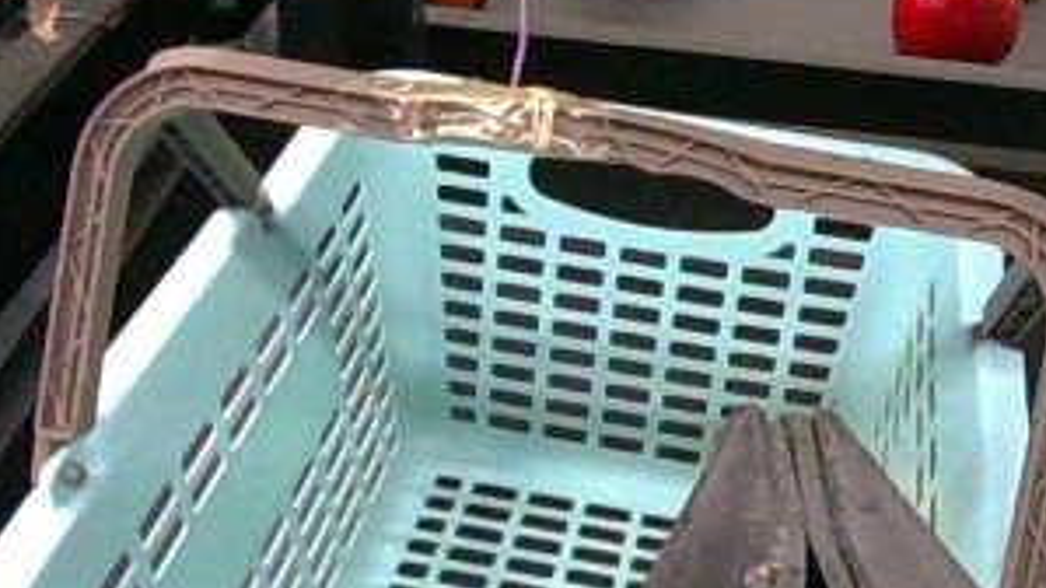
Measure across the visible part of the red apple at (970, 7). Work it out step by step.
True size: about 9.4 cm
Endpoints: (893, 7), (1019, 7)
Size in pixels = 1019 - 893 = 126 px
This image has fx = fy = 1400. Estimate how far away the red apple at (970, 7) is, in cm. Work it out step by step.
Depth = focal length * true size / size in pixels = 1400 * 9.4 / 126 = 104.4 cm
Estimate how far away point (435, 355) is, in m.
0.670
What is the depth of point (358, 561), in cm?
63.4
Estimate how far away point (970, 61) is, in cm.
106.6
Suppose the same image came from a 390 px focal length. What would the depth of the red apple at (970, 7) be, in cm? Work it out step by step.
Depth = focal length * true size / size in pixels = 390 * 9.4 / 126 = 29.1 cm
